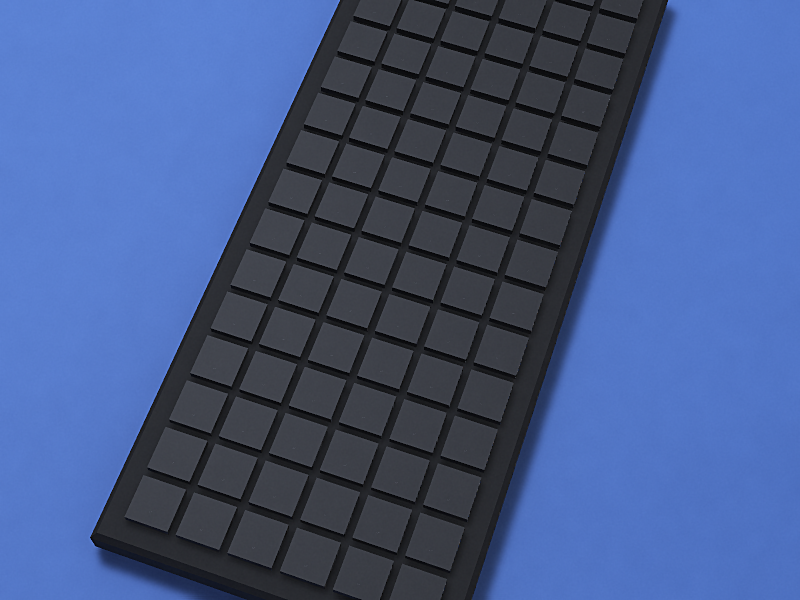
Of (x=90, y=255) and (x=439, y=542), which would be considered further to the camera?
(x=90, y=255)

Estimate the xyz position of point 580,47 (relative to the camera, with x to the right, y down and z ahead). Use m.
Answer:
(0.074, -0.104, 0.567)

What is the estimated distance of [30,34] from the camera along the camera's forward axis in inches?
23.03

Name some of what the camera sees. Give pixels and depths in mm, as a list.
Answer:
- keyboard (387, 304): 509 mm

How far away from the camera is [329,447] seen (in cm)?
48.4

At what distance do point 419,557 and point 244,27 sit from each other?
248 mm

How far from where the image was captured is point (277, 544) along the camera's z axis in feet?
1.534

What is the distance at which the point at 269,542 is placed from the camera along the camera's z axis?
1.535ft

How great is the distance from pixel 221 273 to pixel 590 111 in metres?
0.160

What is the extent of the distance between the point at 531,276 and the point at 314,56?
134mm

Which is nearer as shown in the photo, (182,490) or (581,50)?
(182,490)

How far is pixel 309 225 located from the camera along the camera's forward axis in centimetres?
52.8

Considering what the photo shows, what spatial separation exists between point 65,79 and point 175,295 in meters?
0.114

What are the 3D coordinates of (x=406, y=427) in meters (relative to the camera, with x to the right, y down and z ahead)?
(0.002, 0.045, 0.487)

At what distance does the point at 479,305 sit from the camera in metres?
0.509

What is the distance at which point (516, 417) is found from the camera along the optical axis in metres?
0.493

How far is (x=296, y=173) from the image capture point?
53.5 cm

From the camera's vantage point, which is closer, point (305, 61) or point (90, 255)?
point (90, 255)
